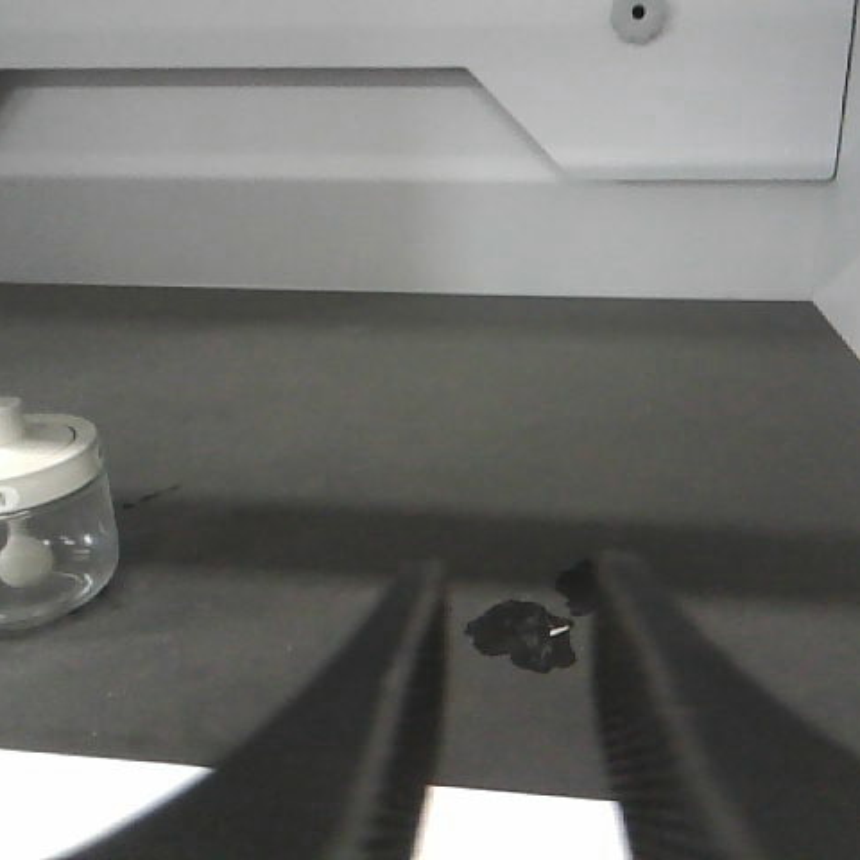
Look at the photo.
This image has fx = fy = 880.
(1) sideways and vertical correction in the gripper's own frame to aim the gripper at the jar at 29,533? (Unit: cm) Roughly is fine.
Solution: left by 21cm and down by 13cm
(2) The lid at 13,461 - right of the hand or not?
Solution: no
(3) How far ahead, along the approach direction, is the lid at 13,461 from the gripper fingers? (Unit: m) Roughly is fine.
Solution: 0.26m
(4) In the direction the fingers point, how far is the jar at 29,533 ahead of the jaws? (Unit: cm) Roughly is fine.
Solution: 25cm
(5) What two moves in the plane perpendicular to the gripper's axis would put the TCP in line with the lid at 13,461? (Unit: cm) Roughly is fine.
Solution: left by 22cm and down by 10cm
